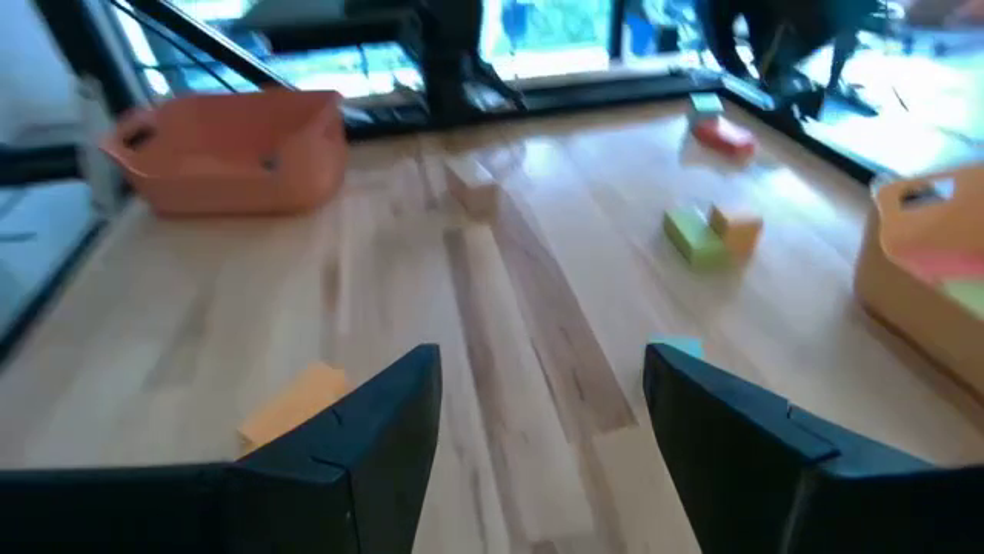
If the green block seen at (692, 236) rolls and bumps the pale wooden block seen at (319, 385), does the pale wooden block seen at (319, 385) get pushed right or left as the camera sees it?
left
Horizontally in the camera view, the space between the green block seen at (692, 236) and the pale wooden block seen at (319, 385) lies on which side of the green block seen at (692, 236), left or right?
left
